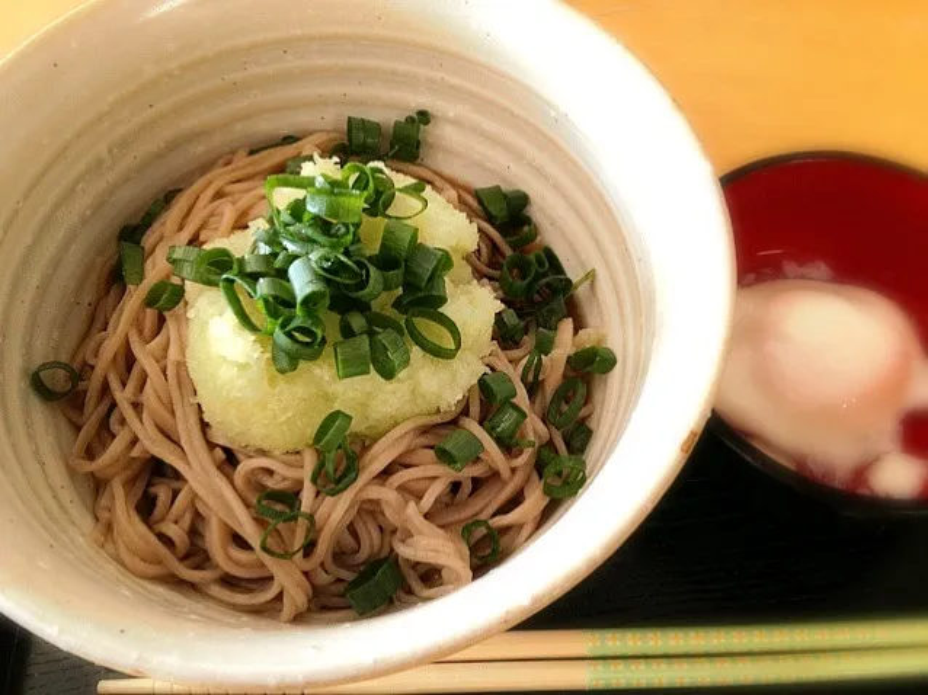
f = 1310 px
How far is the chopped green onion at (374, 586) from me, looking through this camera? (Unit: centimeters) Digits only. 30.1
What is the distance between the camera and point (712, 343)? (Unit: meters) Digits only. 0.266
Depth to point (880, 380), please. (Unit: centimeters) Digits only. 37.9
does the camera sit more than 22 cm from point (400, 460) yes
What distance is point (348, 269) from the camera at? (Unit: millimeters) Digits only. 295
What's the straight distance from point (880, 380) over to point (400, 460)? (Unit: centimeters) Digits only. 15.2
